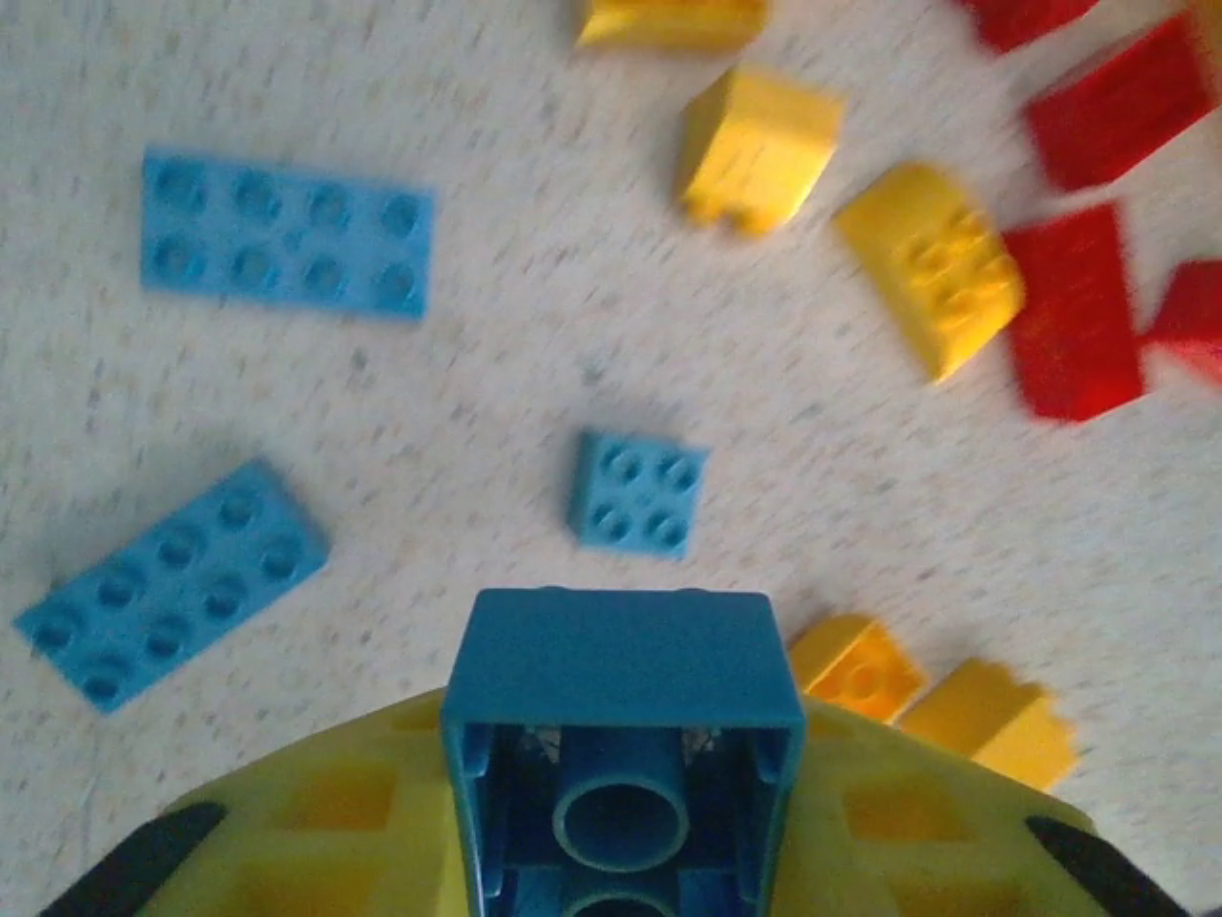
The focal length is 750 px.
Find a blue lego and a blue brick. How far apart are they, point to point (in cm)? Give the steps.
Blue lego: pixel (142, 612), depth: about 17.6 cm
Blue brick: pixel (252, 230), depth: about 16.9 cm
Gap across the image: about 9.4 cm
Depth gap = 17.6 - 16.9 = 0.7 cm
Straight-line distance = sqrt(gap across the image^2 + depth gap^2) = sqrt(9.4^2 + 0.7^2) = 9.4 cm
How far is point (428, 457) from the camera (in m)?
0.207
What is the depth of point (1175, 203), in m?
0.259
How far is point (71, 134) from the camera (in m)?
0.174
